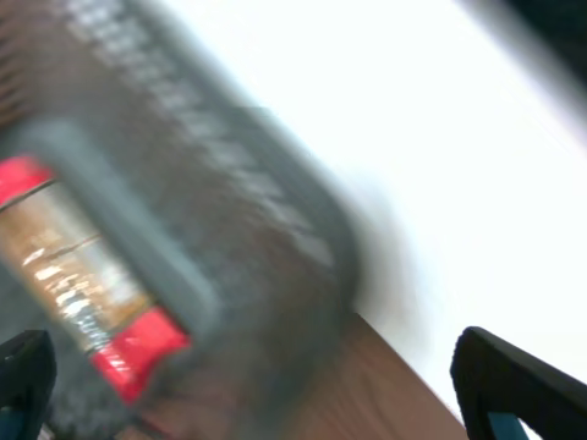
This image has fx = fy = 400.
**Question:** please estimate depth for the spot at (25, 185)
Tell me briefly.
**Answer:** That's 0.446 meters.

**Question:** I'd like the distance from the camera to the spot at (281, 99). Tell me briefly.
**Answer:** Close to 0.453 meters.

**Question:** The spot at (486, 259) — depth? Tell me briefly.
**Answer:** Close to 0.453 meters.

